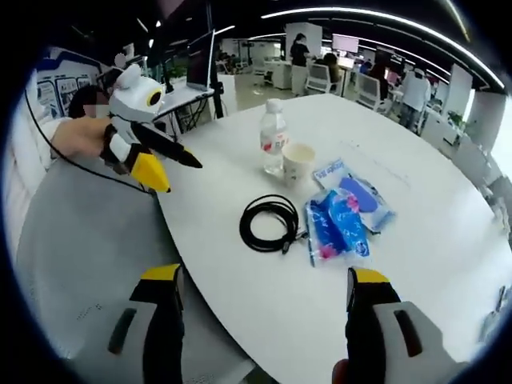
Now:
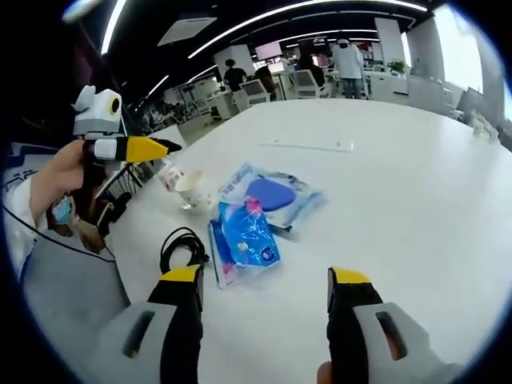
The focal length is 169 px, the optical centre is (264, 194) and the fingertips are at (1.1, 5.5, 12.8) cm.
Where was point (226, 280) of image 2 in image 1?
[322, 259]
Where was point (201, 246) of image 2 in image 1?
[296, 220]
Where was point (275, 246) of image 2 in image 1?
[366, 244]
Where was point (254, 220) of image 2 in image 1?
[354, 216]
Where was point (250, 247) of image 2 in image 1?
[351, 238]
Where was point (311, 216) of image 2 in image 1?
[385, 228]
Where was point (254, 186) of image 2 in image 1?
[347, 183]
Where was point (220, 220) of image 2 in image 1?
[324, 204]
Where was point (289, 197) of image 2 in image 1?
[374, 206]
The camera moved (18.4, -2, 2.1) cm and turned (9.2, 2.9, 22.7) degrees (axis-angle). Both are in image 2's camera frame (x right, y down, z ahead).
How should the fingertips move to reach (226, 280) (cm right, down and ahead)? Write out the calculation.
In image 1: (322, 259)
Lens distortion: too large to triangulate
Estimated depth ≈ 22.1 cm
Right of the camera ≈ -5.6 cm
Down from the camera ≈ 12.6 cm
Offset = (right, down, depth) - fingertips = (-5.6, 12.6, 22.1) - (1.1, 5.5, 12.8) = (-6.7, 7.1, 9.3) cm
Would the fingertips close on that exact spot? no
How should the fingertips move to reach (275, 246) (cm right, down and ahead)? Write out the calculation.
In image 1: (366, 244)
Lens distortion: too large to triangulate
Estimated depth ≈ 22.9 cm
Right of the camera ≈ 1.6 cm
Down from the camera ≈ 7.3 cm
Offset = (right, down, depth) - fingertips = (1.6, 7.3, 22.9) - (1.1, 5.5, 12.8) = (0.5, 1.8, 10.1) cm
Would the fingertips close on that exact spot? no
